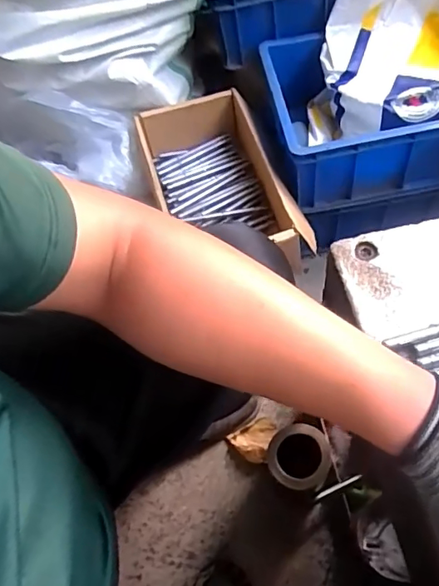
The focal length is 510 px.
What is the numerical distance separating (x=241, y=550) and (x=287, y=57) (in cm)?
83.4

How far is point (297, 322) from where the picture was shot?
0.343m

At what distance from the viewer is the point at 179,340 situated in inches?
14.79

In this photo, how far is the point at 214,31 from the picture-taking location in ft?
3.376

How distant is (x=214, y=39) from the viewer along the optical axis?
104.9 centimetres

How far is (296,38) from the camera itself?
0.911m

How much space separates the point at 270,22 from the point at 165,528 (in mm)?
862

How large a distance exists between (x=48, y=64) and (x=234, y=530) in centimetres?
81.2

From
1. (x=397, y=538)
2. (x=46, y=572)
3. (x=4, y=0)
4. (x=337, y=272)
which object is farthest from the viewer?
(x=4, y=0)

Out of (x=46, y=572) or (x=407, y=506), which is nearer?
(x=46, y=572)

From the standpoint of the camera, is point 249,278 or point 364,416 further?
point 249,278

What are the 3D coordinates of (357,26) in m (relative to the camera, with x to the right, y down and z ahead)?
(0.245, -0.470, 0.892)

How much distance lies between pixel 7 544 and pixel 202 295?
19.6 centimetres

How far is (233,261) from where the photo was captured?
36.3 cm

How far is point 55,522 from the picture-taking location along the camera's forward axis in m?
0.362

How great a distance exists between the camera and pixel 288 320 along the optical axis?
34.3 cm

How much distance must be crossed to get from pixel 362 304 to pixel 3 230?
0.300 m

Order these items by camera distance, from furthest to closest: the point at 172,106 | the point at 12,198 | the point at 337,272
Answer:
the point at 172,106
the point at 337,272
the point at 12,198

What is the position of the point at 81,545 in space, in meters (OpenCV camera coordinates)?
(-0.098, 0.181, 0.373)

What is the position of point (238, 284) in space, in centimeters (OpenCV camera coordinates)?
(1.4, -0.6, 35.3)

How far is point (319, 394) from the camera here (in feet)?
1.106

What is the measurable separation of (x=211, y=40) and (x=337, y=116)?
313mm

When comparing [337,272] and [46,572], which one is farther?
[337,272]
